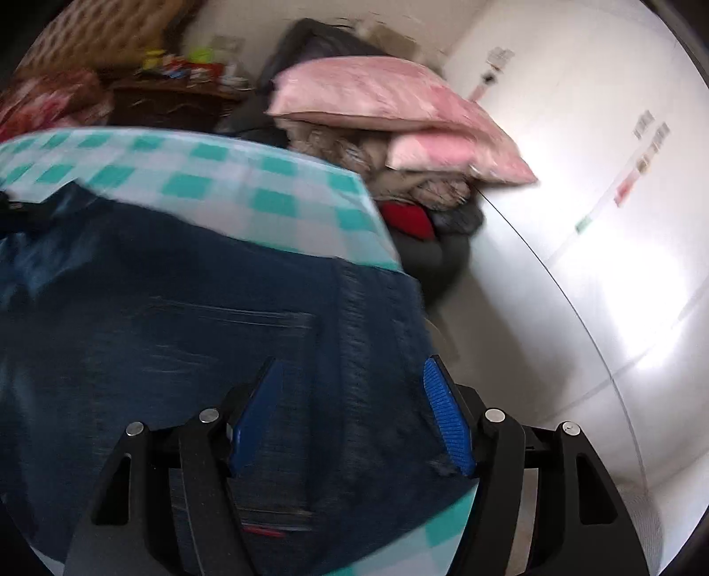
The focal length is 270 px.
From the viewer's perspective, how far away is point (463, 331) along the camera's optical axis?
0.94m

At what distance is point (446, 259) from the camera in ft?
2.88

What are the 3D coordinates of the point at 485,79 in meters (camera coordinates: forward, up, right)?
(0.854, 0.991, 0.596)

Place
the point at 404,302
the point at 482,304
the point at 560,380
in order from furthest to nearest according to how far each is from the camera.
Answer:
1. the point at 482,304
2. the point at 560,380
3. the point at 404,302

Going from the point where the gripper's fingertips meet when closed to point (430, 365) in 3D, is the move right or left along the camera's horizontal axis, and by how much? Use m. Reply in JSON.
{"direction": "right", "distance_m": 0.030}

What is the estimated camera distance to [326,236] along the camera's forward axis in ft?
1.03

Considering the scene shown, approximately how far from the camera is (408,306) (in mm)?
239

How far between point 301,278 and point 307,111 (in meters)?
0.51

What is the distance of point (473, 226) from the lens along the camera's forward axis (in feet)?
2.88

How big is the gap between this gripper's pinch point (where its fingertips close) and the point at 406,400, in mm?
71

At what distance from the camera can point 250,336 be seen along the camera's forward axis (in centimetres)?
16.4

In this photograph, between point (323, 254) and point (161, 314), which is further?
point (323, 254)

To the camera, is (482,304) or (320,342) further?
(482,304)

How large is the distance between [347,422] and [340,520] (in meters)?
0.06

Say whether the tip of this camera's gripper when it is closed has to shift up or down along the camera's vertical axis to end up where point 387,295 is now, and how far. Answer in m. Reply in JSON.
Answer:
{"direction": "up", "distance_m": 0.036}

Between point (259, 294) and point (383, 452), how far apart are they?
13.3 cm

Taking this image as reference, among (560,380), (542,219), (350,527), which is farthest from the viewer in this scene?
(542,219)

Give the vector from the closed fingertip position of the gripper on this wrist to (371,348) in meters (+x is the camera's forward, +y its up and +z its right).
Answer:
(0.064, -0.002, 0.010)

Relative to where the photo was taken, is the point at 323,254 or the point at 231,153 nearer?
the point at 323,254

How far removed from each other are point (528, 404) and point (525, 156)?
83.5cm

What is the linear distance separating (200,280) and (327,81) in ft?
2.01

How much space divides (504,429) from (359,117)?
2.205ft

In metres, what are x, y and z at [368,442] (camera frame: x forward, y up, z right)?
(0.148, -0.090, 0.008)

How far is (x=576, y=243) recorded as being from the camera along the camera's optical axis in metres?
0.59

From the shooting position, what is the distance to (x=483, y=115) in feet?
2.30

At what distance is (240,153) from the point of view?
14.27 inches

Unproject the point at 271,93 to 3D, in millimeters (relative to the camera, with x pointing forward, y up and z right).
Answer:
(825, 794, -331)
